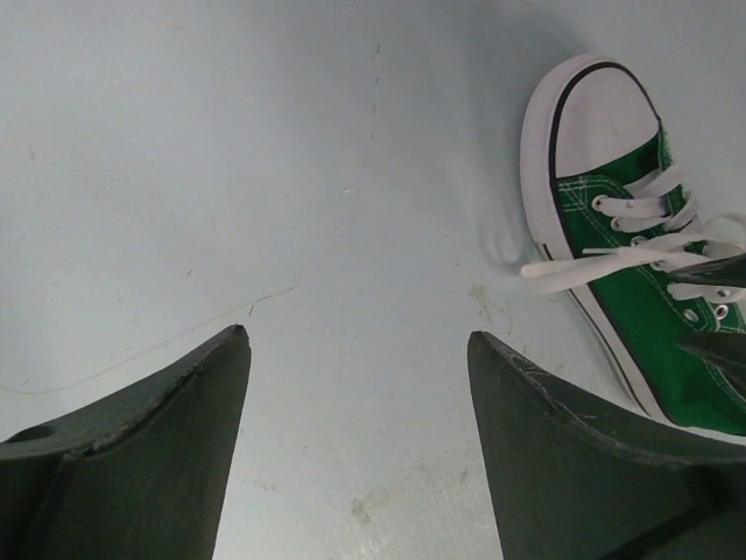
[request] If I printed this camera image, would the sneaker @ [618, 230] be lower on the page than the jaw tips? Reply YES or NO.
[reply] NO.
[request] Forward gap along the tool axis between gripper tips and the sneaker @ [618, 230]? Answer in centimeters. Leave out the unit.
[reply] 12.2
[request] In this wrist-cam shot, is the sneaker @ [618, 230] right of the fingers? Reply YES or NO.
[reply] YES.
